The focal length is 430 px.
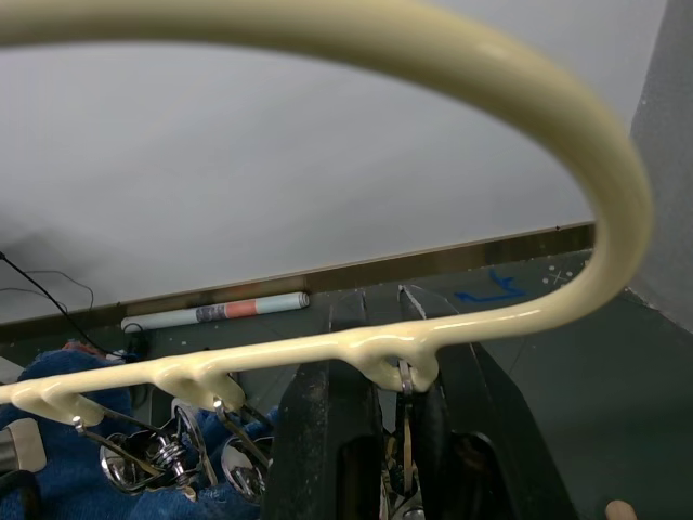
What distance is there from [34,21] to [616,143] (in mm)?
66

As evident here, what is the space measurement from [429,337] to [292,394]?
0.023m

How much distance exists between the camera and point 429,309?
77mm

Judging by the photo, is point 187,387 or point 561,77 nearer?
point 561,77

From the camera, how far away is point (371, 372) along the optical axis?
0.066m

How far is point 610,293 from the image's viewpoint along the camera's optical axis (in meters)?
0.064

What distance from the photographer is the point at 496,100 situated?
4.7 centimetres

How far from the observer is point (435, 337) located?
6.5 centimetres

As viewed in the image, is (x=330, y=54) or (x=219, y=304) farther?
(x=219, y=304)

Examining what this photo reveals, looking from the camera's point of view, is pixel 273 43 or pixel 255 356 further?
pixel 255 356

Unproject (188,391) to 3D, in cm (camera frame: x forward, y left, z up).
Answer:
(7.6, 2.9, -2.4)

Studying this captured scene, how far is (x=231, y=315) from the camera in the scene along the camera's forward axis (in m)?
1.147

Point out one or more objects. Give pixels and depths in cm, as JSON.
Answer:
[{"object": "end clip", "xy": [407, 444], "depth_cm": 7.5}]

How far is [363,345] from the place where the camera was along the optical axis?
0.065 meters

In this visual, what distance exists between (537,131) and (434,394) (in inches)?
1.59

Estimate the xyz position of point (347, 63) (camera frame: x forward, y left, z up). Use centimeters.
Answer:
(4.7, 0.0, 2.2)

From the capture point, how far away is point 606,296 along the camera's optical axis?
64 mm

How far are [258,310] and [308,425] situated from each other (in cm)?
109.4
